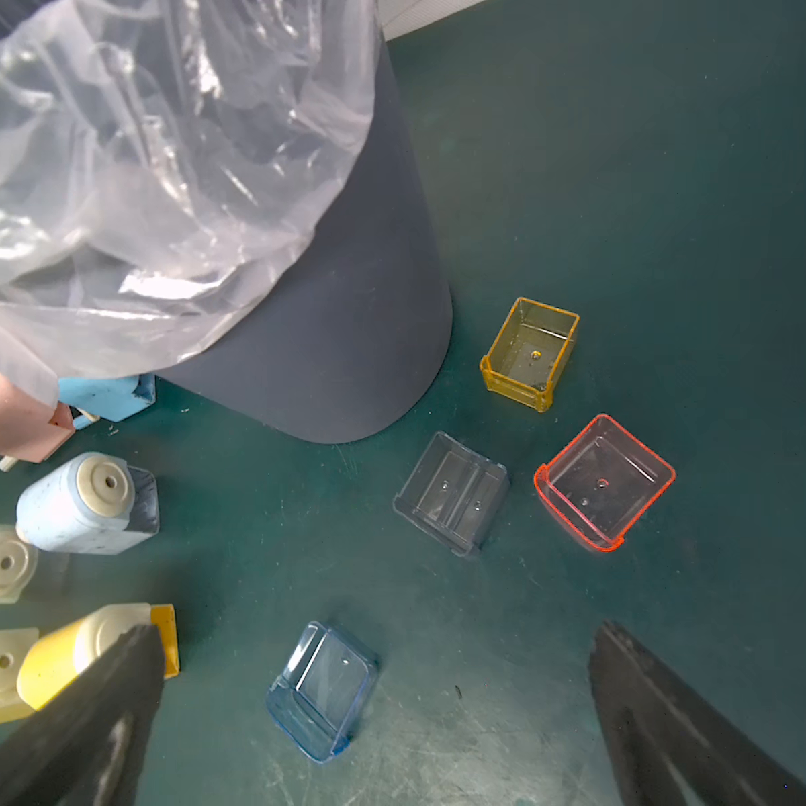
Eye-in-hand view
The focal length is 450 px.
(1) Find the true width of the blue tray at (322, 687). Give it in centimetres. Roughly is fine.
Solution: 6cm
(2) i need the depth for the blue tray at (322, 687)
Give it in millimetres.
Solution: 303mm, roughly.
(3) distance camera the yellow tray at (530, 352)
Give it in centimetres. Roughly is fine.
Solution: About 32cm.
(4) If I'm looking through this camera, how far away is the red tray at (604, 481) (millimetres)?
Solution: Its depth is about 284mm.
